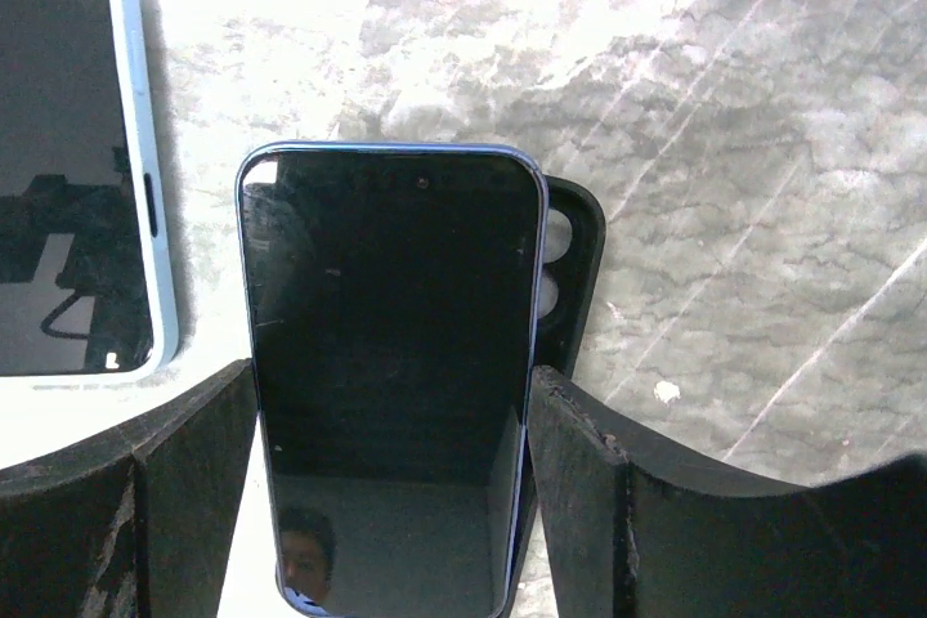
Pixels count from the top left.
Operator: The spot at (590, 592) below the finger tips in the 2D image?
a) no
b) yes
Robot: b
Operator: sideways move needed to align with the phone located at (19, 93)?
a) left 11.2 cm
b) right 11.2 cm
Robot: a
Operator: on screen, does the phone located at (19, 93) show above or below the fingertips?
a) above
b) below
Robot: a
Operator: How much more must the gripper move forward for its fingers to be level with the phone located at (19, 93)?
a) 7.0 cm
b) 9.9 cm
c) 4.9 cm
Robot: a
